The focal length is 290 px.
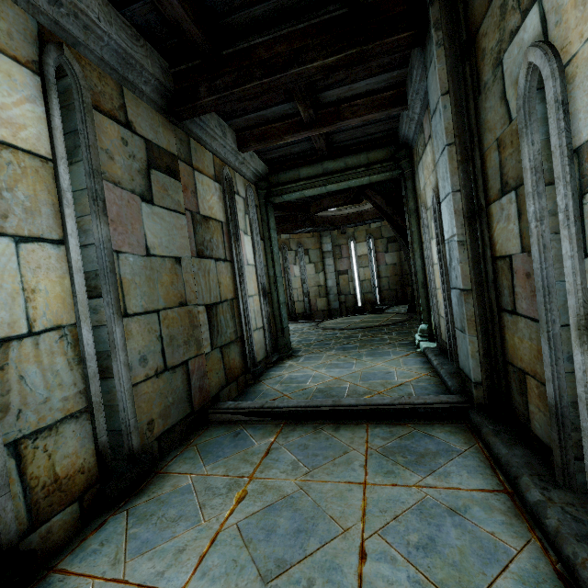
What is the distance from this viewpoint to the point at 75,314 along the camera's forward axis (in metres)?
2.26

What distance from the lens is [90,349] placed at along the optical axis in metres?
2.30

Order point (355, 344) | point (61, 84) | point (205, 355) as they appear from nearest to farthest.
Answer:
1. point (61, 84)
2. point (205, 355)
3. point (355, 344)

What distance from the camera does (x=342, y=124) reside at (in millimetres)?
4840

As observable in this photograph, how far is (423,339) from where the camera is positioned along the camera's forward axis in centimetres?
586

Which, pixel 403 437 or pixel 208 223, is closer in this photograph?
pixel 403 437

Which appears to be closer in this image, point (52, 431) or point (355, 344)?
point (52, 431)

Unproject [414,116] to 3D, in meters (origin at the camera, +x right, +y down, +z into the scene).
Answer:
(1.92, -2.83, 4.68)

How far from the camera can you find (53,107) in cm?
225

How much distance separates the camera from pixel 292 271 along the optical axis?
14539mm

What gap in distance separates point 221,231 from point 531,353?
412 cm

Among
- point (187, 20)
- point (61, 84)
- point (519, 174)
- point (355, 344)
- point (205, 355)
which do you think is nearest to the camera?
point (519, 174)

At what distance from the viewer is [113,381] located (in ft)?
8.33

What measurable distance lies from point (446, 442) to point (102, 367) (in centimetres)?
310

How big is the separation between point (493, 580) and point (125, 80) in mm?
4796

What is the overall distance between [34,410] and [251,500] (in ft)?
5.30

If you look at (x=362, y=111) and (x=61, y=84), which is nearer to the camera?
(x=61, y=84)

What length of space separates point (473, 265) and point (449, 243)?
0.42 meters

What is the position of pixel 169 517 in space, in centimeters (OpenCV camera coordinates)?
(-91, 163, 214)

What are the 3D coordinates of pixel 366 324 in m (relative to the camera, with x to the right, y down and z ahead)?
(2.38, 1.01, 9.70)

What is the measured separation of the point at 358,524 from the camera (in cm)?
187

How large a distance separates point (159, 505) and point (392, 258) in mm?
13723

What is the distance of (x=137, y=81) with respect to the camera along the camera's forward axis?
3.17 metres
